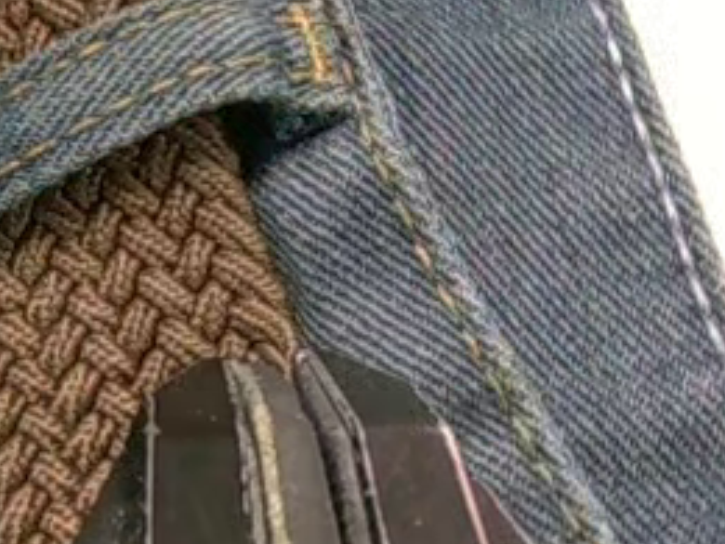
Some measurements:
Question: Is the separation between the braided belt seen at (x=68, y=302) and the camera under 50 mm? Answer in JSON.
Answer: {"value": false}

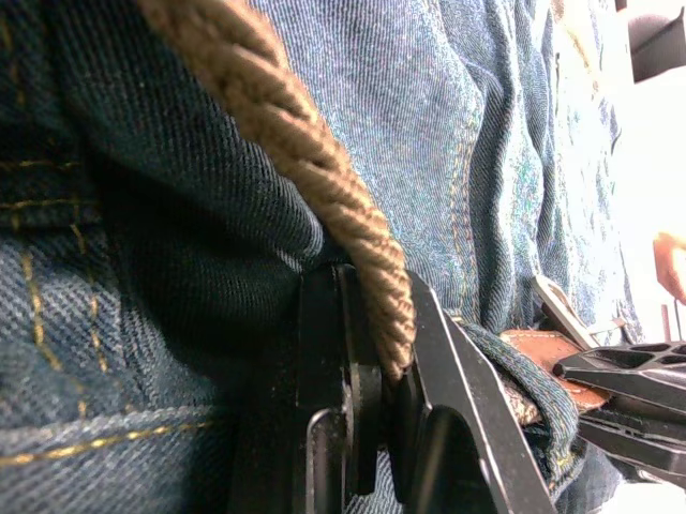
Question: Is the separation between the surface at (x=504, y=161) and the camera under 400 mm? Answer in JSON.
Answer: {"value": true}

